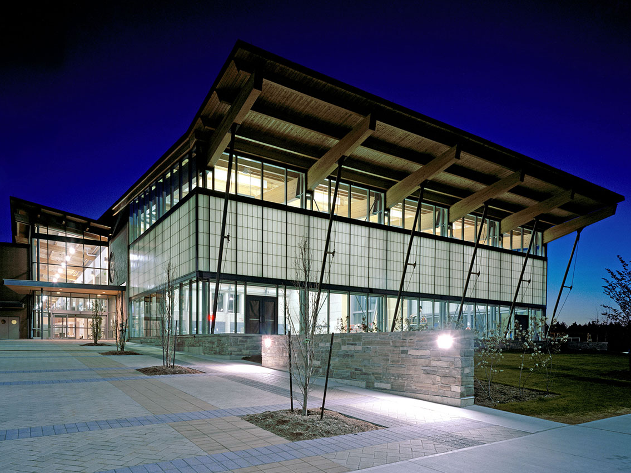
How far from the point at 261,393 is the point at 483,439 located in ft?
18.3

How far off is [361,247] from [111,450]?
2567 cm

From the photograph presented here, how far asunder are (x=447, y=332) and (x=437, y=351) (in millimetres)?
551

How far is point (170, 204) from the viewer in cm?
3021

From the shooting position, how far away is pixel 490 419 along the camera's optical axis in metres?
8.88

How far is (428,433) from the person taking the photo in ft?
24.8

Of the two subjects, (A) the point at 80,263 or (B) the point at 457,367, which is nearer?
(B) the point at 457,367

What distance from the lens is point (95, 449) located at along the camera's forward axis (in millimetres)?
6088

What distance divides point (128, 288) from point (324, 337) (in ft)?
105

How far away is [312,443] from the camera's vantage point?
6.74 metres

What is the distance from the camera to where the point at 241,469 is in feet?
17.9

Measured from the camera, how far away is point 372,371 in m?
12.5

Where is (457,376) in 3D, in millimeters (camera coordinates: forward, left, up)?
(10206, -3102, -3051)

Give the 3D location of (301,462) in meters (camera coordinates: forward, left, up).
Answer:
(5.85, 0.18, -2.81)

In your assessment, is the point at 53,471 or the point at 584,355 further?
the point at 584,355

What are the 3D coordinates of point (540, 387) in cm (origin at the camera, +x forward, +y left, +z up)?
(1291, -622, -417)

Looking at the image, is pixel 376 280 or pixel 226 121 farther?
pixel 376 280

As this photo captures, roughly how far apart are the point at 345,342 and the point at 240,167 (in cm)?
1575

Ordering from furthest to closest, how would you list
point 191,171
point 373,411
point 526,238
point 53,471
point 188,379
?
point 526,238, point 191,171, point 188,379, point 373,411, point 53,471

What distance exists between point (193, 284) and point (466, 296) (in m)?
21.9

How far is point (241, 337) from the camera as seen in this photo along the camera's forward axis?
22.0 meters

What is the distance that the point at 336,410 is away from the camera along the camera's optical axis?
9.19m

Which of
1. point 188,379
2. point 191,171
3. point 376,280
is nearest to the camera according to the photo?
point 188,379
